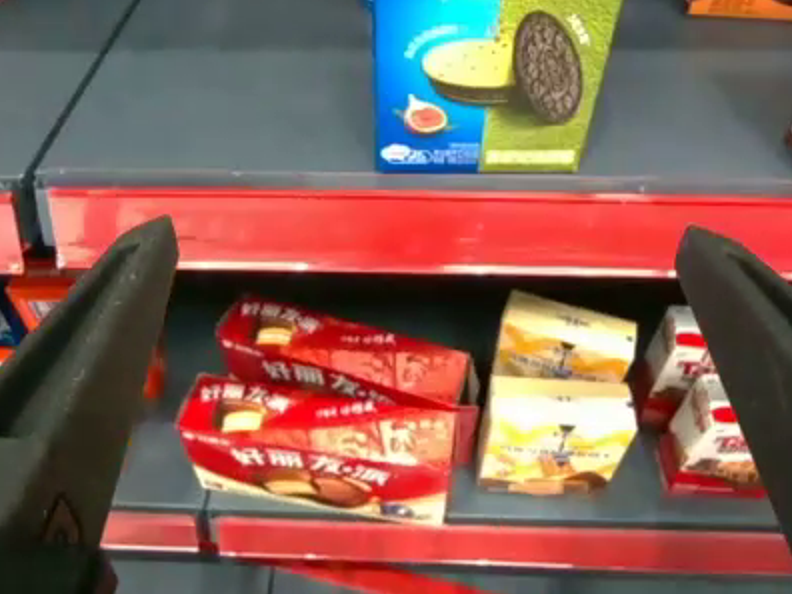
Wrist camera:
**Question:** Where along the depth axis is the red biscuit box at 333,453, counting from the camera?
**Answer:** Depth: 53.9 cm.

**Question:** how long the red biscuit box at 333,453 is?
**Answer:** Maybe 22.8 cm.

